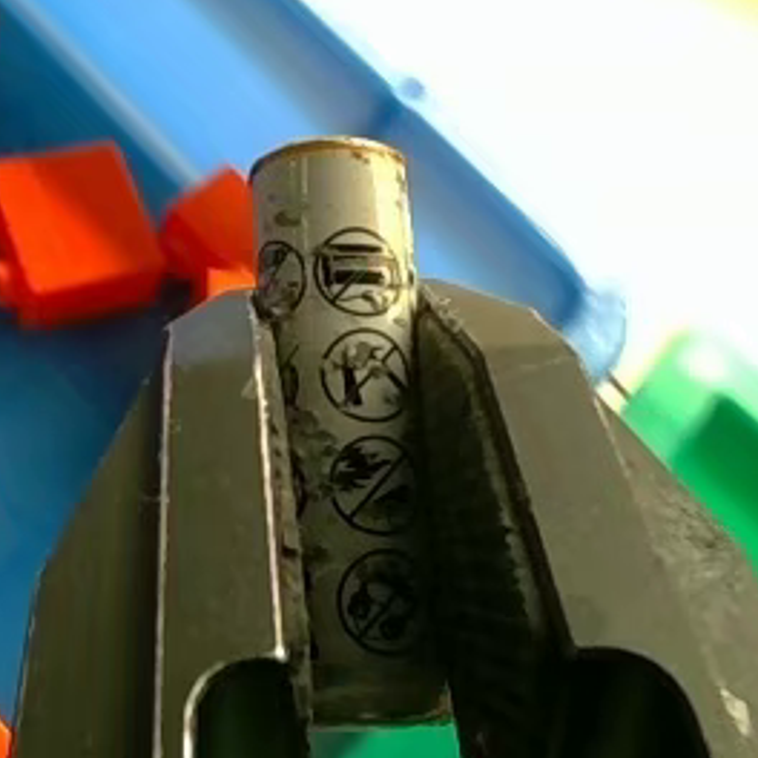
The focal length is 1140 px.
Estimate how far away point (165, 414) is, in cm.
7.5
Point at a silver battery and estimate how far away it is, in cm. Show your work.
Location: (334, 242)
Endpoints: (325, 138), (365, 720)
Size in the image = √((365 - 325)² + (720 - 138)²) = 583 px
Physical size ≈ 4.8 cm
Distance = focal length · physical size / size in the image = 1140 · 4.8 / 583 = 9.4 cm
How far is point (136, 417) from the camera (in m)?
0.078
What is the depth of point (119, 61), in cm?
25.7
